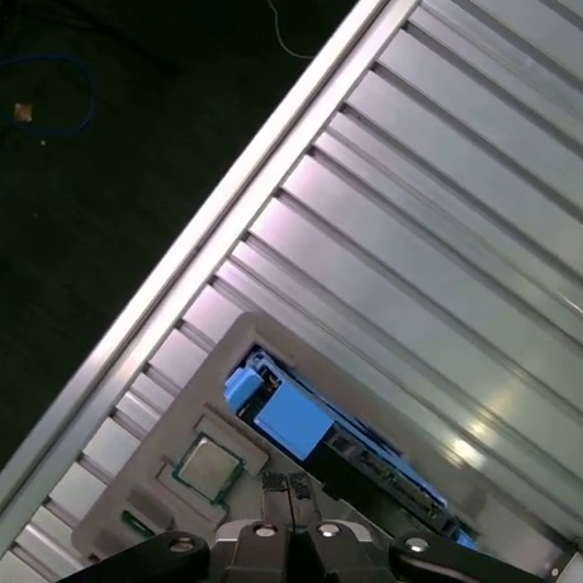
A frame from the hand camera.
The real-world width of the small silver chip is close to 3.7 centimetres.
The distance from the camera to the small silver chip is 33.6 centimetres.
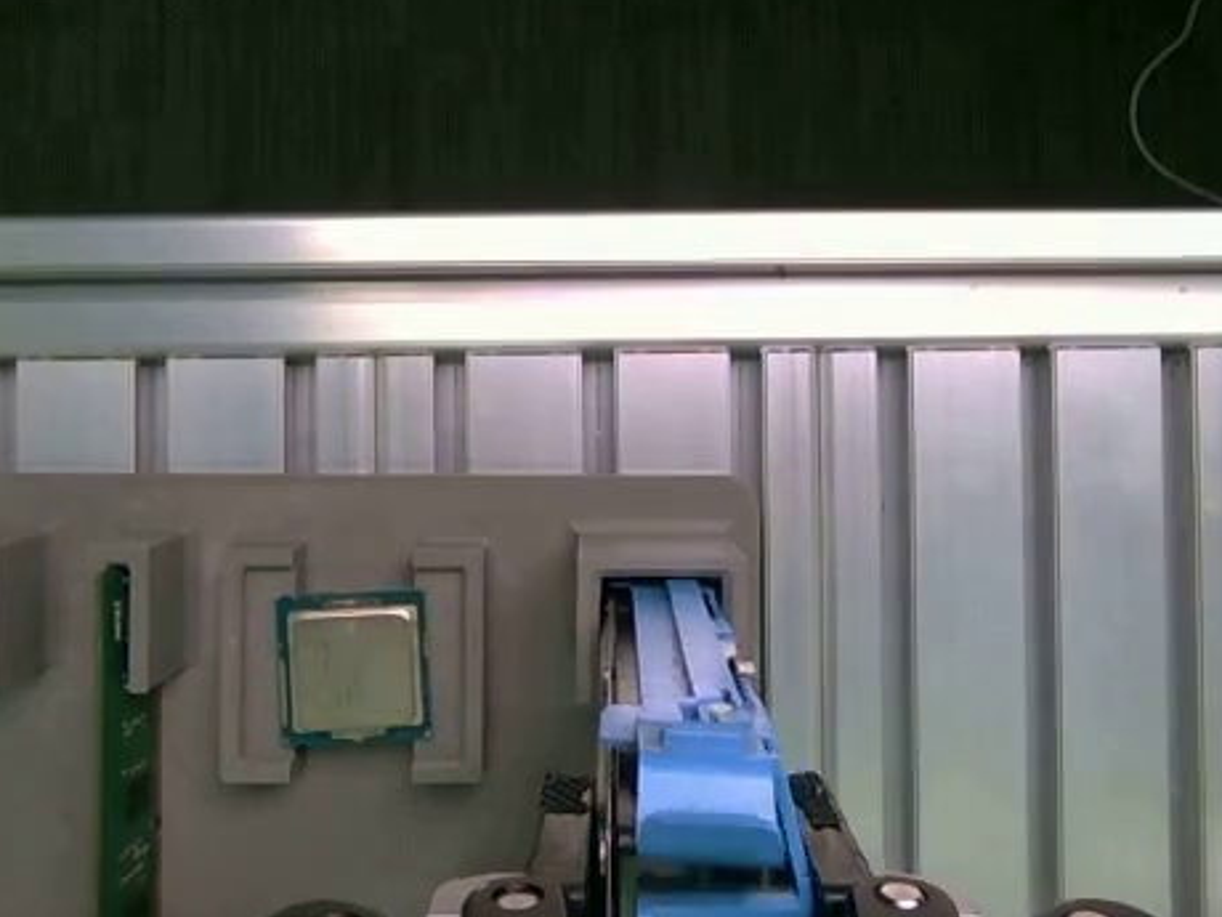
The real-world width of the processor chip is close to 3.6 centimetres.
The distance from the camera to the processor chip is 25.8 centimetres.
